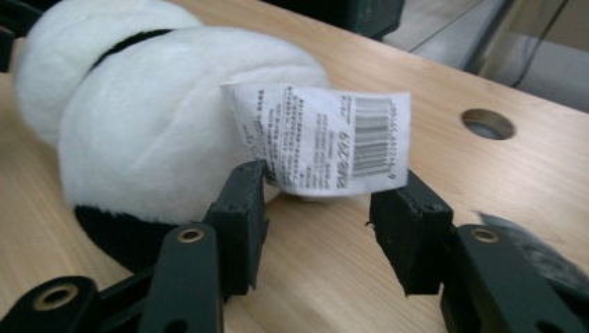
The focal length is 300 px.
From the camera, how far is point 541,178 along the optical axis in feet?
0.808

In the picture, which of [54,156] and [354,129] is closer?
[354,129]

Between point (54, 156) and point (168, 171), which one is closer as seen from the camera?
point (168, 171)

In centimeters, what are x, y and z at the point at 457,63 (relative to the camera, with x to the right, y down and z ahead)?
(91.6, -57.7, 167.6)

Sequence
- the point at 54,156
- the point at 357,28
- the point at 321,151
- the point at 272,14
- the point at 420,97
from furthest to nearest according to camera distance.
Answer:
the point at 357,28
the point at 272,14
the point at 420,97
the point at 54,156
the point at 321,151

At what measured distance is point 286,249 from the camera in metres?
0.202

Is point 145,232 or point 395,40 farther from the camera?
point 395,40

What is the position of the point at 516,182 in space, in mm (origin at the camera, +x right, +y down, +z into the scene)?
(180, 13, 243)

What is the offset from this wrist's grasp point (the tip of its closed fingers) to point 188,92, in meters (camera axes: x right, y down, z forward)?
(-0.057, -0.040, 0.025)

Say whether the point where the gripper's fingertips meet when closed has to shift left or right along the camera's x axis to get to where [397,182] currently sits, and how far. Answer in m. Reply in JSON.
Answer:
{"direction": "right", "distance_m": 0.020}

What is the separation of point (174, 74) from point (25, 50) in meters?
0.131

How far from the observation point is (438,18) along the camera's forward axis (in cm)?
210.8

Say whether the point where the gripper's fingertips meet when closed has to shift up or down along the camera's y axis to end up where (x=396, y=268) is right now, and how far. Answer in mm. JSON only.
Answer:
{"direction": "down", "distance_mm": 22}

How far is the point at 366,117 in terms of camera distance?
8.1 cm

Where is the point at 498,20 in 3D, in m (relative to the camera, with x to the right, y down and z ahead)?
(0.910, -0.652, 1.334)

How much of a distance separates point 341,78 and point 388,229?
0.952ft

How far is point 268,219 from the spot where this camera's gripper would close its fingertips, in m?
0.112

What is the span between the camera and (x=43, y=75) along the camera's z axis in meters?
0.182

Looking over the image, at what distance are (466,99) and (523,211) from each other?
0.147 meters

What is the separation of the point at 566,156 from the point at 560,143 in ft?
0.057

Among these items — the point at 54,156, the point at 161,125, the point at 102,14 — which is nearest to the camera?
the point at 161,125

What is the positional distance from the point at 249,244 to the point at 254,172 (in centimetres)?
2.4

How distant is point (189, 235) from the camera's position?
0.225 ft

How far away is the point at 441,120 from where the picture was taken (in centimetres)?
29.8

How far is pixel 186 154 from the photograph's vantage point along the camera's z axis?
138 millimetres

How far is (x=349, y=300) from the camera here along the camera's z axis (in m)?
0.179
